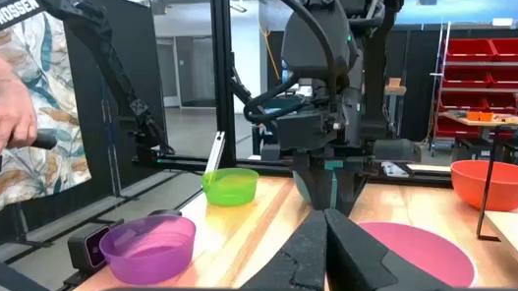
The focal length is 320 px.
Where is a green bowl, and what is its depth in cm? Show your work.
Pixel: (228, 184)
Edge pixels: (202, 186), (256, 186)
Apparent size = 256 - 202 = 54 px
Physical size ≈ 10.4 cm
Distance = focal length · physical size / apparent size = 320 · 10.4 / 54 = 61.6 cm
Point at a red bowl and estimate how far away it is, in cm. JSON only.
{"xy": [512, 199], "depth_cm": 54.2}
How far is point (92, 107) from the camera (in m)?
2.442
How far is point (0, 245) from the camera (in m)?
1.942
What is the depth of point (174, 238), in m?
0.459
